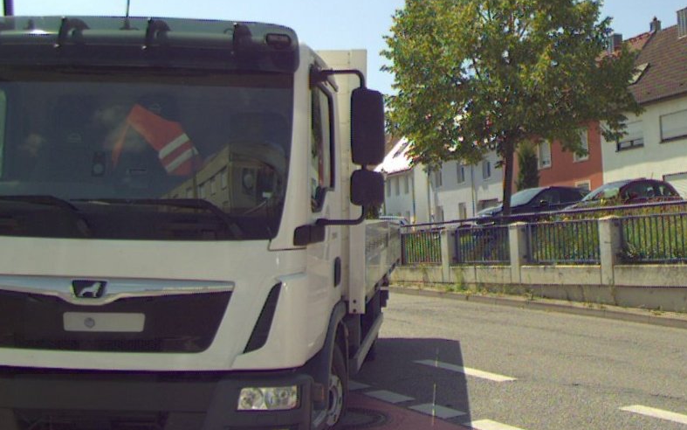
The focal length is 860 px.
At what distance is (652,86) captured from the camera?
42451mm

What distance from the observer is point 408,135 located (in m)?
24.1

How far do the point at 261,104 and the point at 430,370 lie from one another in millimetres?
3604

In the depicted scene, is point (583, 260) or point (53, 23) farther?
point (583, 260)

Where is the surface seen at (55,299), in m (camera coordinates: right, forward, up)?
(-1.53, 4.72, -0.43)

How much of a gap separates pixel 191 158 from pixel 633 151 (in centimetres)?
4178

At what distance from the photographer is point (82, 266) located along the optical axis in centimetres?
473

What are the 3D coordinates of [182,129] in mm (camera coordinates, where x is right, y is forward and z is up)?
(-1106, 6052, 562)

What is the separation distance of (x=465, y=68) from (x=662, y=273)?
9350 mm

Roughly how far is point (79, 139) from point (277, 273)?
2177mm

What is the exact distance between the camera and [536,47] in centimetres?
1970

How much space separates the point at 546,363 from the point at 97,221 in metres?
5.58

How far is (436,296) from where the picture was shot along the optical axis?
17047mm

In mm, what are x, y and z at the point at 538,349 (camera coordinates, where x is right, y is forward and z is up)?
(2291, 9930, -1517)

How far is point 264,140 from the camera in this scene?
5717mm

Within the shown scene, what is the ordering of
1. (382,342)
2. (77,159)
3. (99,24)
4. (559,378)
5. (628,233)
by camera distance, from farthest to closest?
(628,233), (382,342), (559,378), (77,159), (99,24)

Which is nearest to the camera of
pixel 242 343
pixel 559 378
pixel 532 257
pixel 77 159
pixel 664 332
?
pixel 242 343

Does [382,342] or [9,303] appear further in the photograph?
[382,342]

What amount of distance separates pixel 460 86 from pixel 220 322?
15582mm

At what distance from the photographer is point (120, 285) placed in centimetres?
468

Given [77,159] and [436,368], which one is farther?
[436,368]

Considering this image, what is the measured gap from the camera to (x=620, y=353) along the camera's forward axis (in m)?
9.49

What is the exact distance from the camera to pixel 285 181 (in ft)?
15.7
